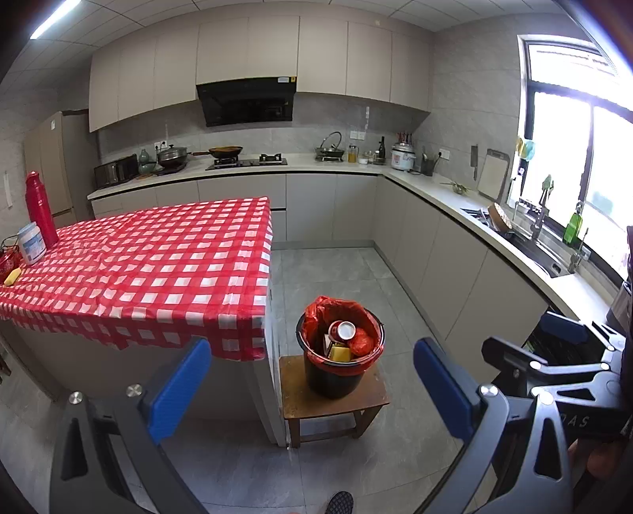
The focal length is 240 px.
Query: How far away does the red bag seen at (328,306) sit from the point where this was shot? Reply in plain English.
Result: Around 0.73 metres.
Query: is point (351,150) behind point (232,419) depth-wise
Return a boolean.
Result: True
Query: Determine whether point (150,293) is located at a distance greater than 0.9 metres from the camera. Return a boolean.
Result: False
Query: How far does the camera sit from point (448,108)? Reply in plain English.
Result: Around 1.59 metres.
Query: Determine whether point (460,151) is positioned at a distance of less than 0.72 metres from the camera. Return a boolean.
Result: False
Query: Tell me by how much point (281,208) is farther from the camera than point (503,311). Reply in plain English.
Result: It's 1.26 metres farther away.
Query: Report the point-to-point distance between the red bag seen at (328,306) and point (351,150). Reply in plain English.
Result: Approximately 1.98 metres.
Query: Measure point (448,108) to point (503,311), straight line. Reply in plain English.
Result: Roughly 1.88 metres in a straight line.
